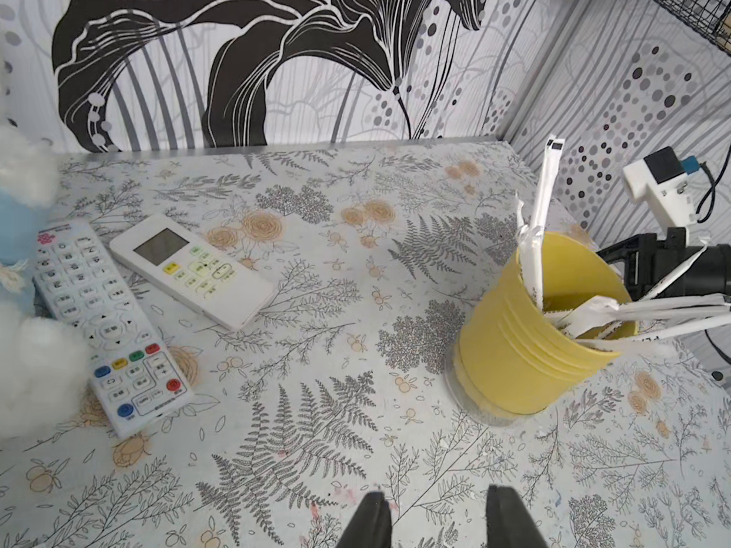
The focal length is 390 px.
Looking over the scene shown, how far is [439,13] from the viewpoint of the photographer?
21.09 inches

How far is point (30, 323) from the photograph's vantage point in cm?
27.4

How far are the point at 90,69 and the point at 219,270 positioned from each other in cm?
22.0

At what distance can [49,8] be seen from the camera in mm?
386

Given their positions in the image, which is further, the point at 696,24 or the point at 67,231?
the point at 696,24

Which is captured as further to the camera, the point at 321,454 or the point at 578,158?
the point at 578,158

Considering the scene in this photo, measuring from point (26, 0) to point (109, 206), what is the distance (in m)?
0.157

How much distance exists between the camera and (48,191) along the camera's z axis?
0.272 m

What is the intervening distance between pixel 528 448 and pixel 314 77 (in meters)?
0.481

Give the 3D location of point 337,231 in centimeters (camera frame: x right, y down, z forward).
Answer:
(-2.8, -4.5, 47.8)

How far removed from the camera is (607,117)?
610 millimetres

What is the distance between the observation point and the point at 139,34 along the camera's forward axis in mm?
424

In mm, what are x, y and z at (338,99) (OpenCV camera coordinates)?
(-31, -224, 565)

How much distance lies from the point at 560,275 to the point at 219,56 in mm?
418

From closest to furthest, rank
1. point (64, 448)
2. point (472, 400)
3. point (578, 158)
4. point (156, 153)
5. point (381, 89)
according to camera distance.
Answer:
point (64, 448)
point (472, 400)
point (156, 153)
point (381, 89)
point (578, 158)

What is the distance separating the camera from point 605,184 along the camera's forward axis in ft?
2.094

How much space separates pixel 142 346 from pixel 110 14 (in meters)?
0.283

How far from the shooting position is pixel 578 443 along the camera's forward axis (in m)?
0.389

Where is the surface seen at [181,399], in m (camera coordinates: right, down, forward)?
(-0.130, 0.086, 0.318)

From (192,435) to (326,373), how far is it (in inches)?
4.30

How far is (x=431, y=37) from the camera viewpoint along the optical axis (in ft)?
1.830

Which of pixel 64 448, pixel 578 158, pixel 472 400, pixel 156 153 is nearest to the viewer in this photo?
pixel 64 448
